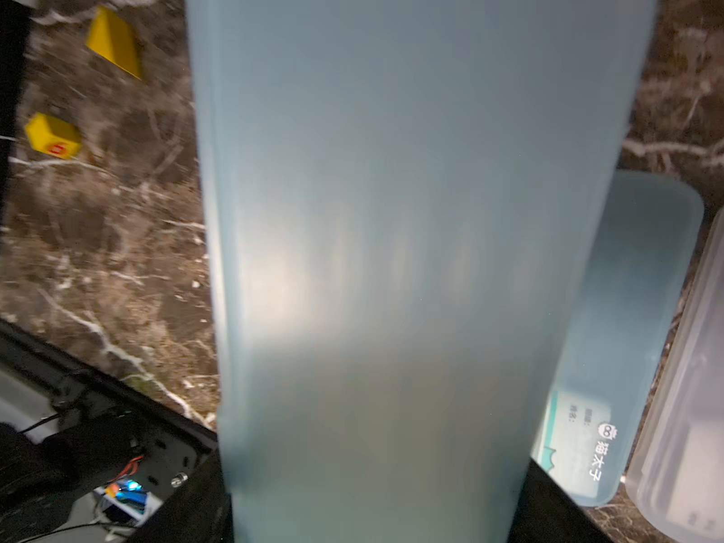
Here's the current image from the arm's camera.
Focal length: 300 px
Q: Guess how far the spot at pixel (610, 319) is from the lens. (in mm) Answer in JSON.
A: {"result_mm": 209}
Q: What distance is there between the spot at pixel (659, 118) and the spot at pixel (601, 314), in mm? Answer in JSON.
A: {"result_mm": 135}
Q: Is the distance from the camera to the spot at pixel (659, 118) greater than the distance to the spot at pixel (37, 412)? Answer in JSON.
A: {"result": false}
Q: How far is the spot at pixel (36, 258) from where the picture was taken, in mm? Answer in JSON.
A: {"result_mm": 387}
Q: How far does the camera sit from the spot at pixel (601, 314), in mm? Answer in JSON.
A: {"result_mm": 210}
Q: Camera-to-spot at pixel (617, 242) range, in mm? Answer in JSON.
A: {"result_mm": 208}
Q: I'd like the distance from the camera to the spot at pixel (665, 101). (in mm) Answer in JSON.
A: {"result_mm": 213}
